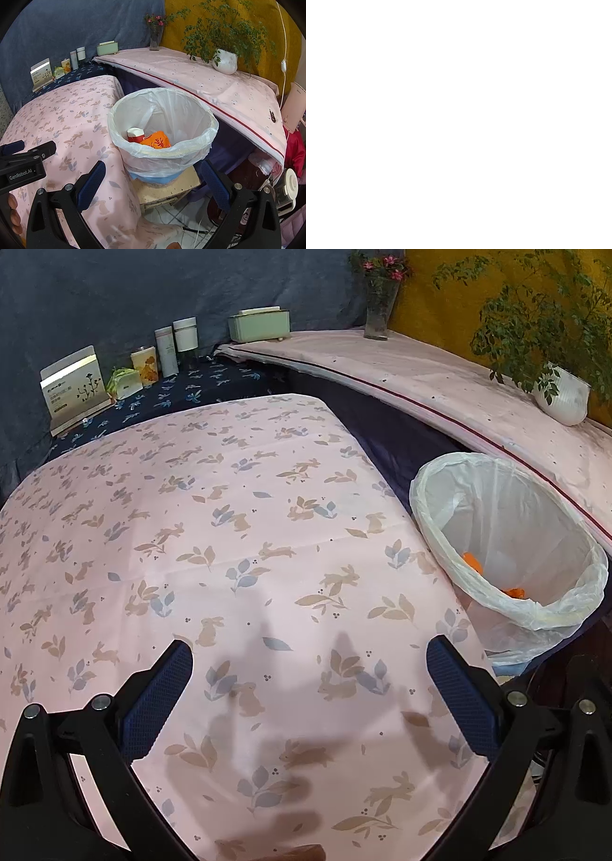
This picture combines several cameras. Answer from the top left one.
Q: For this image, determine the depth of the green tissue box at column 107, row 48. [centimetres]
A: Roughly 78.4 cm.
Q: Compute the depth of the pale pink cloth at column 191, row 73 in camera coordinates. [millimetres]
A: The pale pink cloth at column 191, row 73 sits about 456 mm away.
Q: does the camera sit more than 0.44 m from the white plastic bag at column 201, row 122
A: no
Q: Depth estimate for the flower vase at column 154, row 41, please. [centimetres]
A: 94.0 cm from the camera.
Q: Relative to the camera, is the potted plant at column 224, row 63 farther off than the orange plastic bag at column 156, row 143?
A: yes
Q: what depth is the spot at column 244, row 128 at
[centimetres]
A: About 22.9 cm from the camera.
